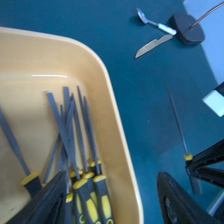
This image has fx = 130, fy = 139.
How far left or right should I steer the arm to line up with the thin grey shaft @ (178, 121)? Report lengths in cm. right by 16.2 centimeters
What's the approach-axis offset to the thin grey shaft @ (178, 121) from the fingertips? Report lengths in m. 0.206 meters
